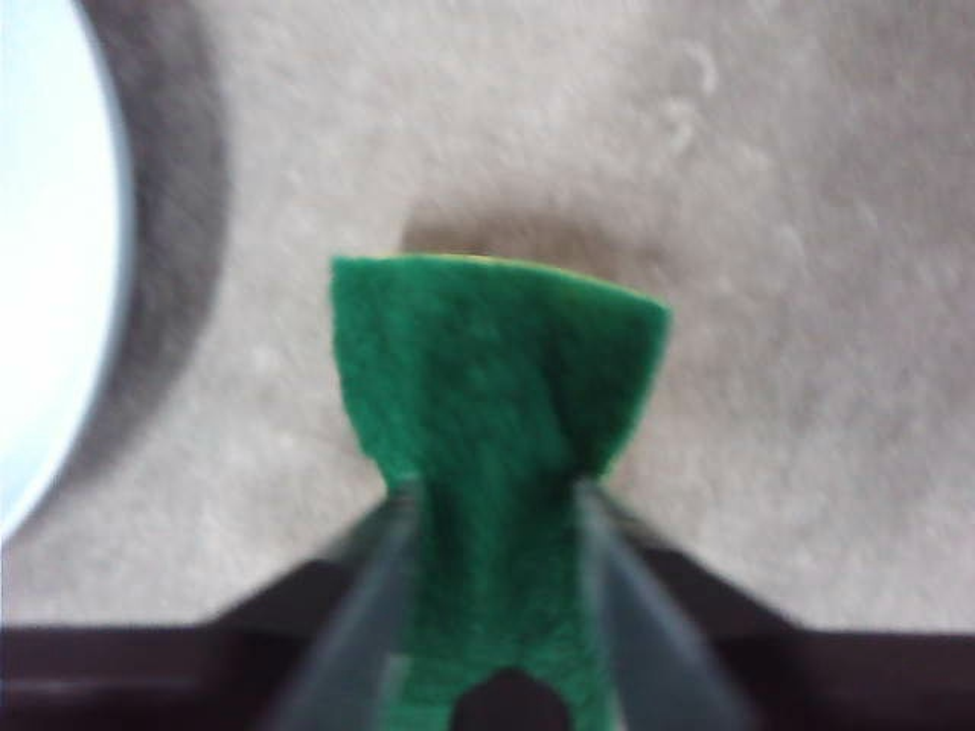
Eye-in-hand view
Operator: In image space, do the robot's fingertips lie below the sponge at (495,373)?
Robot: yes
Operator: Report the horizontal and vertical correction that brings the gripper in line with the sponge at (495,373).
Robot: left by 1 millimetre; up by 25 millimetres
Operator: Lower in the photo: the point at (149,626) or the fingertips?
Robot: the point at (149,626)
